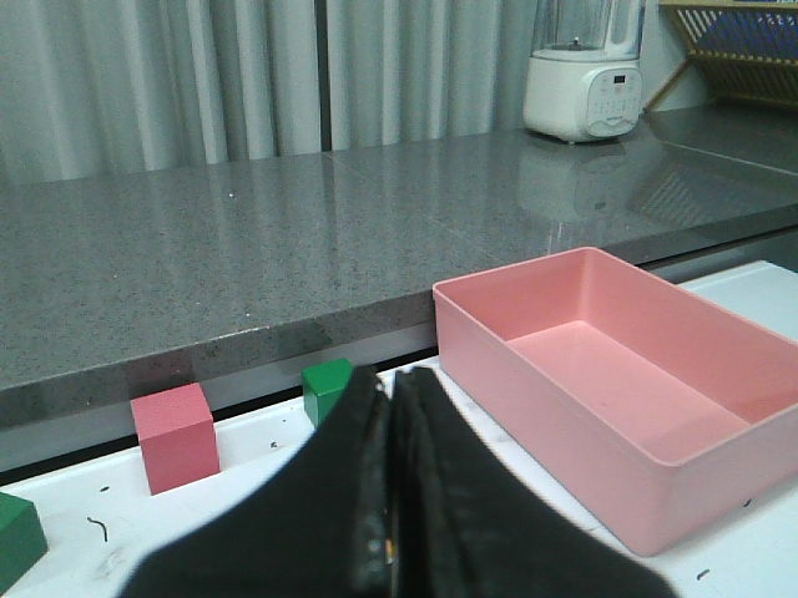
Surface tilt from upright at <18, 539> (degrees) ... 2
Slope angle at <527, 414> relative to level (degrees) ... 89
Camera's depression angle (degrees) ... 32
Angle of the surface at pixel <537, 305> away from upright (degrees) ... 2
